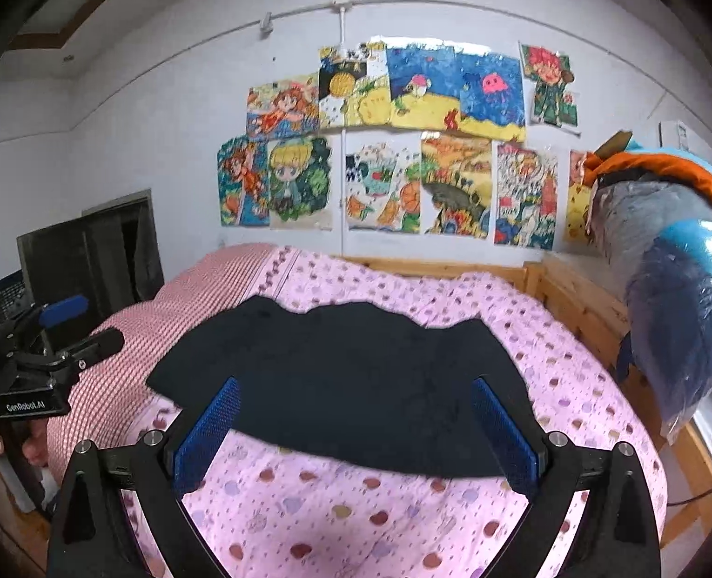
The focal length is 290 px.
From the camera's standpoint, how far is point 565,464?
5.1 centimetres

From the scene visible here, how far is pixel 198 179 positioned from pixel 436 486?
1.337m

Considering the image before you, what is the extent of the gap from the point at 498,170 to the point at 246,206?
0.970 metres

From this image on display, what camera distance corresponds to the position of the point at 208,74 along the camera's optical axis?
34.74 inches

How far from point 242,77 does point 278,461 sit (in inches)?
50.78

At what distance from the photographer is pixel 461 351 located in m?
0.396

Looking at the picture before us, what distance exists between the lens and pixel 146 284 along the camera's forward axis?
1.343 meters

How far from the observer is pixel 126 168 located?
1105 millimetres

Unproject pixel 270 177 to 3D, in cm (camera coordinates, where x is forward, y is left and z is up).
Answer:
(101.6, 32.7, 43.1)

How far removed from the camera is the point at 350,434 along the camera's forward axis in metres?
0.271

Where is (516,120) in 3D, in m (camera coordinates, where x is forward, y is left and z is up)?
(0.773, -0.571, 0.602)

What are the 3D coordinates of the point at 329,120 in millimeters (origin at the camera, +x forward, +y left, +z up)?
(892, 91, 601)

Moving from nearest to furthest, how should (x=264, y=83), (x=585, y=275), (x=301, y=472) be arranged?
(x=301, y=472), (x=585, y=275), (x=264, y=83)

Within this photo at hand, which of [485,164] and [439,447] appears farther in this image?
[485,164]

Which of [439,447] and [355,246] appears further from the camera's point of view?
[355,246]

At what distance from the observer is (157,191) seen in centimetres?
112.5

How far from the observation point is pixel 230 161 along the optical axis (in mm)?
1017

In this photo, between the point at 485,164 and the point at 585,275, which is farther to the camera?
the point at 485,164

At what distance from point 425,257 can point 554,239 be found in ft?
1.721

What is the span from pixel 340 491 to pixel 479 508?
14.7cm

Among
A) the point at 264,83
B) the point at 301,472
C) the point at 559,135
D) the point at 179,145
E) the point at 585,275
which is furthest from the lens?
the point at 179,145

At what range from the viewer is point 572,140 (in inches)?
29.25

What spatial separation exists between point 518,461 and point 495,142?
3.435 ft
